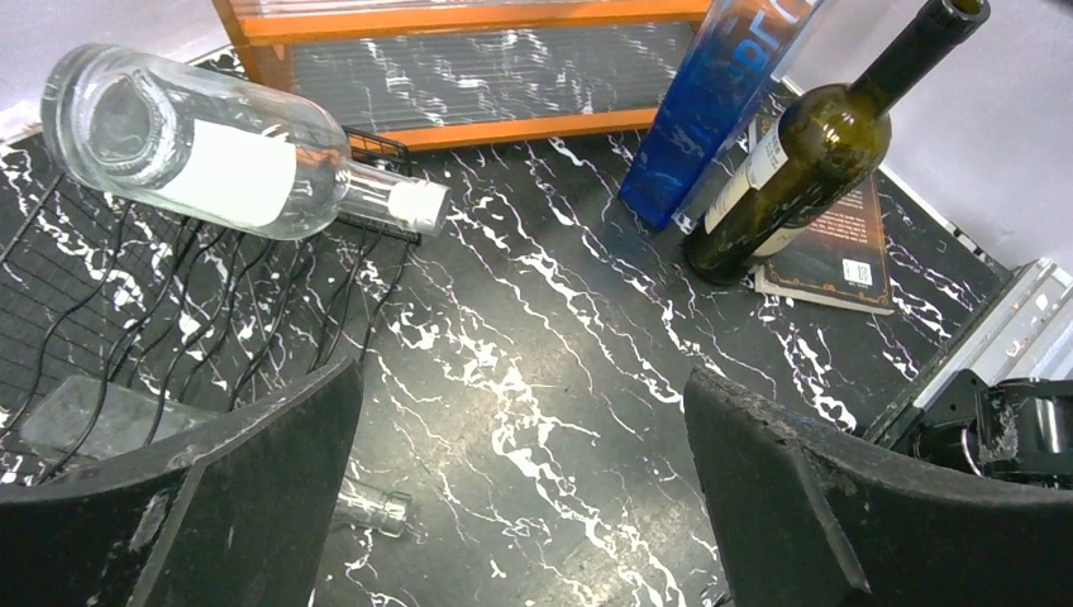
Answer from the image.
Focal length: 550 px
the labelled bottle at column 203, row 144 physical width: 89 mm.
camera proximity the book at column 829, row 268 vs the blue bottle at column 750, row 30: The blue bottle.
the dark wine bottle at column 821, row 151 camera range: 366 mm.
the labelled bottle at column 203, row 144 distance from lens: 329 mm.
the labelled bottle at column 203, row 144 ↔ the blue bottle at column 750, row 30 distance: 351 mm.
